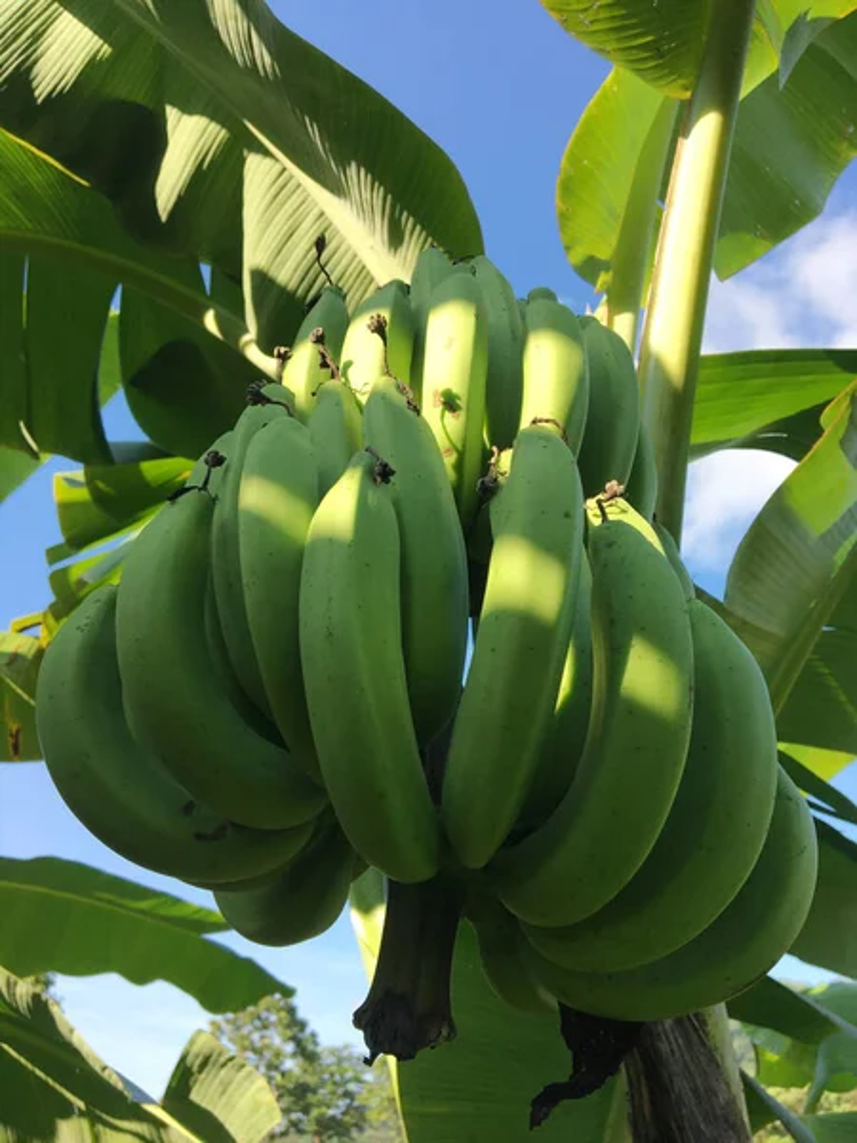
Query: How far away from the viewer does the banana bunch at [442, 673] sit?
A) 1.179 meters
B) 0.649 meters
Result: B
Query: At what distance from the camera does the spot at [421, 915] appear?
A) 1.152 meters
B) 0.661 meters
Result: B
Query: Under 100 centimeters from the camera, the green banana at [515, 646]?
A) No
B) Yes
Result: B
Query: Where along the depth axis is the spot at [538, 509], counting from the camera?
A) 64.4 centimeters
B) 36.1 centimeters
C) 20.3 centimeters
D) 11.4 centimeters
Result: A
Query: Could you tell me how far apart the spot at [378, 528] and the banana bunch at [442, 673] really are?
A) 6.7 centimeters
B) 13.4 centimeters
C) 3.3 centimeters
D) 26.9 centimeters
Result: A
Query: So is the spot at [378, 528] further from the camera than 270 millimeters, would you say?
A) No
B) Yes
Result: B
